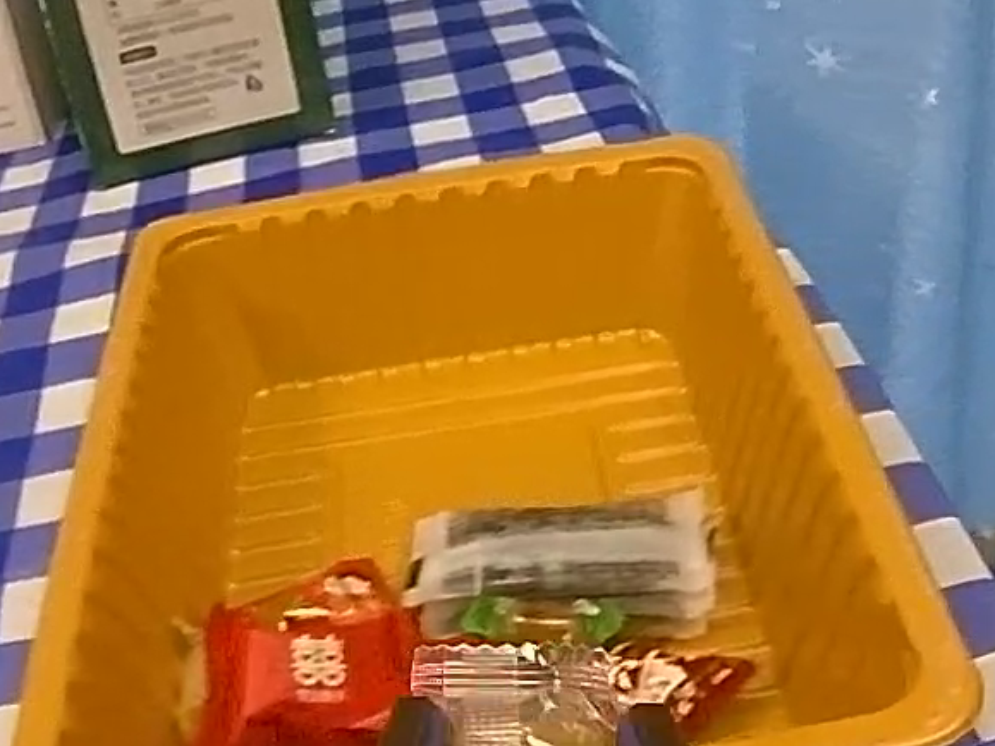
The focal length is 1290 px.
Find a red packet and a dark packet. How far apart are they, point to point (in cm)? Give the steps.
Red packet: at (311, 674), depth ≈ 32.6 cm
Dark packet: at (569, 554), depth ≈ 35.8 cm
Gap across the image ≈ 7.3 cm
Depth gap = 35.8 - 32.6 = 3.2 cm
Straight-line distance = √(gap across the image² + depth gap²) = √(7.3² + 3.2²) = 8.0 cm
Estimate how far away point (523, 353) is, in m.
0.471
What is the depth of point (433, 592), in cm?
35.7
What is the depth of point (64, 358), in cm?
50.4
